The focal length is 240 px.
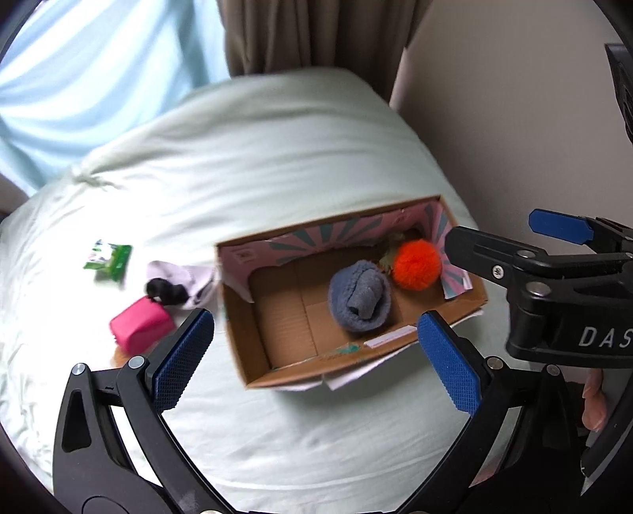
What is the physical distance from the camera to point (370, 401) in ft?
0.966

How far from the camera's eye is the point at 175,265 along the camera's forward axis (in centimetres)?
35.7

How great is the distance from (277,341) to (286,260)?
11.9cm

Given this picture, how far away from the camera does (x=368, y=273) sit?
0.306 meters

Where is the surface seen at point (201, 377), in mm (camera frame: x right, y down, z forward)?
(-174, 204, 299)

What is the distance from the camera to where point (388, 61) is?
1.906 feet

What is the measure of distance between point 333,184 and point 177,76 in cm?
71.6

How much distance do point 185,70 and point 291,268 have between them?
789 millimetres

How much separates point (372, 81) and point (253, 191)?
624 mm

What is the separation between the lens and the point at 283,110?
48.3 cm

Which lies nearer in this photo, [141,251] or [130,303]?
[130,303]

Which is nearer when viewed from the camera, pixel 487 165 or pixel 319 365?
pixel 319 365

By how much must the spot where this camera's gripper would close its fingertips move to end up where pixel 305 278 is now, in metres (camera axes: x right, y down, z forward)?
(-0.016, 0.018, 0.228)

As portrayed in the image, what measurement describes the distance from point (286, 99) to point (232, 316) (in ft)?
1.554

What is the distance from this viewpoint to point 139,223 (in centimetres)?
38.7

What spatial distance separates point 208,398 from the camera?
0.286 metres

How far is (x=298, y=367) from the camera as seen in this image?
10.57 inches

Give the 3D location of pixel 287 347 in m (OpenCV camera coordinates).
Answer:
(-0.041, 0.146, 0.319)

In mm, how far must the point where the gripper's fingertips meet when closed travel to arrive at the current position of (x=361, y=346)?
182

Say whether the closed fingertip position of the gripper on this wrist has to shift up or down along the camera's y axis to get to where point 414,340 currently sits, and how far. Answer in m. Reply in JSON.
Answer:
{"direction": "down", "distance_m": 0.072}

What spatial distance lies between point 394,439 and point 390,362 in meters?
0.134

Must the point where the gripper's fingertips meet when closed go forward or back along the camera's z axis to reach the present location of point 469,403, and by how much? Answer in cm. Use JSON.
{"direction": "back", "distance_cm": 7.3}

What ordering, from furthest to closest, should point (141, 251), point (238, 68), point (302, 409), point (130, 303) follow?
point (238, 68)
point (141, 251)
point (130, 303)
point (302, 409)

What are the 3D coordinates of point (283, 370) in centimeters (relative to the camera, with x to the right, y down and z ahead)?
(-4.1, 15.9, 27.4)

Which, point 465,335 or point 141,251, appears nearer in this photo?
point 465,335

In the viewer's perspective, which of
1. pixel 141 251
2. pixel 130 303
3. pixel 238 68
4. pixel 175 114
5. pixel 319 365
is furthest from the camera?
pixel 238 68

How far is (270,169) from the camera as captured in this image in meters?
0.436
